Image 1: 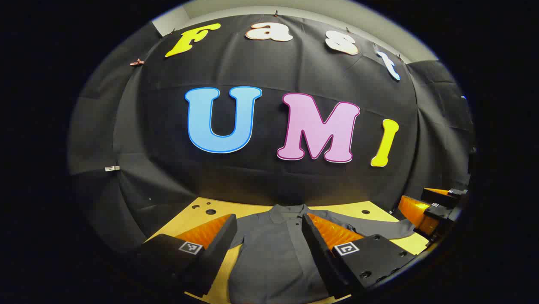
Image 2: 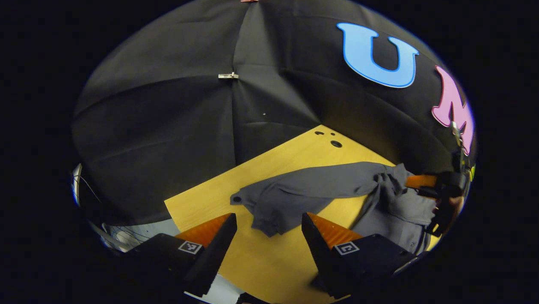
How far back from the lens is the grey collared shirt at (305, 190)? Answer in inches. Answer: approximately 12.1 inches
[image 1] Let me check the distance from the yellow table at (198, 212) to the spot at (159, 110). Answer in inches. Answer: approximately 23.9 inches
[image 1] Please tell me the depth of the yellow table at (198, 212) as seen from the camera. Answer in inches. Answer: approximately 21.7 inches
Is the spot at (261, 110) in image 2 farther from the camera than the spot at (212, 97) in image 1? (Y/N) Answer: Y
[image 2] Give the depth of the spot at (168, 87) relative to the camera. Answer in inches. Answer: approximately 15.3 inches
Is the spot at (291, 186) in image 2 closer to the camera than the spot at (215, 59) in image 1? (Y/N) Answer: Y
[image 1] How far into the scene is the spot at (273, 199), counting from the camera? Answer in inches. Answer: approximately 25.4 inches
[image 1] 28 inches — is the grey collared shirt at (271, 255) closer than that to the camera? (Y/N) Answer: Y
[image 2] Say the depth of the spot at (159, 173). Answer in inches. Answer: approximately 21.3 inches
